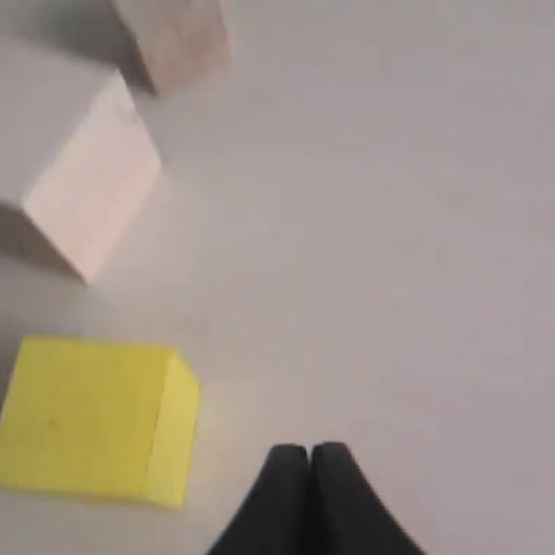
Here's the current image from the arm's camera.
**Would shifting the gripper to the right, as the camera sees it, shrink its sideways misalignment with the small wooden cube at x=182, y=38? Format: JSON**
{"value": "no"}

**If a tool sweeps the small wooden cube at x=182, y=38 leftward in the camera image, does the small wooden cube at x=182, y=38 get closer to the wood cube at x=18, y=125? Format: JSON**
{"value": "yes"}

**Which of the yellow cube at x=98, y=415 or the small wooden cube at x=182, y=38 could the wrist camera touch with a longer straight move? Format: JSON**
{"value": "the small wooden cube"}

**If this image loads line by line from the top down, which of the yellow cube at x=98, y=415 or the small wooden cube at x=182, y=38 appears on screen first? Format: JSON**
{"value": "the small wooden cube"}

